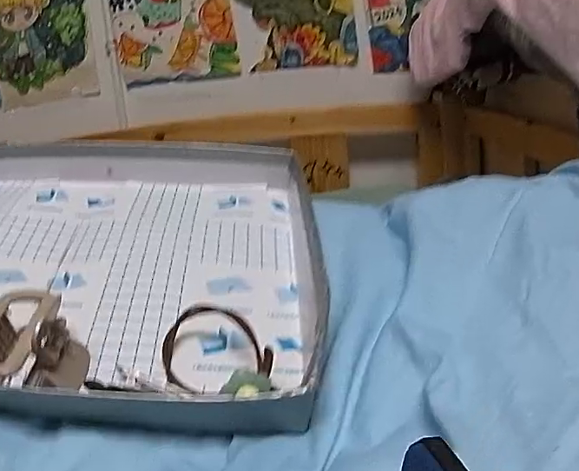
- the depth at the spot at x=107, y=55?
- Maybe 109.4 cm.
- how far away is the spot at x=436, y=16 from the camera in this shot
- Approximately 91.1 cm.
- How far away does the spot at x=473, y=77 sit from the point where this was shot?
- I'd estimate 83.5 cm.
- what is distance of the spot at x=527, y=245 to the camera
- The depth is 32.3 cm.
- Say the depth of the spot at x=181, y=74.
- That's 111.1 cm.
- Depth to the spot at x=134, y=465, please.
- Approximately 21.1 cm.
- Estimate how far the spot at x=436, y=16 lies from the spot at x=107, y=55 in the physical scene.
- They're about 69.7 cm apart.
- How far does the camera sit from the spot at x=360, y=393?
- About 24.8 cm.
